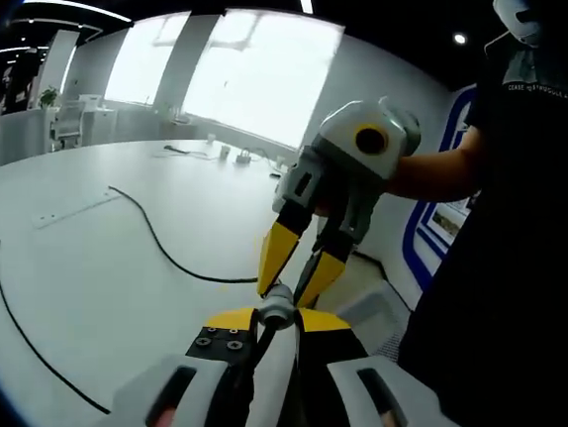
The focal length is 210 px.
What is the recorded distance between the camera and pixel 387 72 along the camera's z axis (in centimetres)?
181.3

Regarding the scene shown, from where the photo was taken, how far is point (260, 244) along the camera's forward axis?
56.3 cm

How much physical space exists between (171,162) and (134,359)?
0.924 m

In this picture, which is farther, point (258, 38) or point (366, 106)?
point (258, 38)

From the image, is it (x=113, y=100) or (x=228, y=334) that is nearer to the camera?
(x=228, y=334)

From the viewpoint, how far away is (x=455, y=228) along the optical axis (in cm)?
131.5

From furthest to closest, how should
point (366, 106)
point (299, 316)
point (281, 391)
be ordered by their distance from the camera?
point (281, 391) > point (366, 106) > point (299, 316)

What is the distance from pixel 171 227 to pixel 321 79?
7.717 ft

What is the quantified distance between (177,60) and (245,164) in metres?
2.505

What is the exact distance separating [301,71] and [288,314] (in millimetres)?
2624

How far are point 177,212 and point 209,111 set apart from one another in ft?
7.999

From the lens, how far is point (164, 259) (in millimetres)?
363

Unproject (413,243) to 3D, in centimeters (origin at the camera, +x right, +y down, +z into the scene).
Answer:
(139.0, 31.4, 192.9)

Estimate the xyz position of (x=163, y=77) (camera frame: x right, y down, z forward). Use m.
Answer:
(-1.838, -2.118, 2.345)

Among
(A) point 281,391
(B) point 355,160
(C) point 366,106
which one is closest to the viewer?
(C) point 366,106

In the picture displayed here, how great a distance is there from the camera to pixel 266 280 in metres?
0.132

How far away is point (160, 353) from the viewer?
0.197 meters

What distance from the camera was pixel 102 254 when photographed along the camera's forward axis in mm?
282

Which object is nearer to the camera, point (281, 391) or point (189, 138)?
point (281, 391)

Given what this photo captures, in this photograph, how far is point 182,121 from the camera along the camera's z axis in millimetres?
2256

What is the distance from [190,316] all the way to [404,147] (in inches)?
13.83

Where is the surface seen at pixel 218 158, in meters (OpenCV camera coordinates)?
(-0.439, -0.373, 1.324)

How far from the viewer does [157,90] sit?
2.421 metres
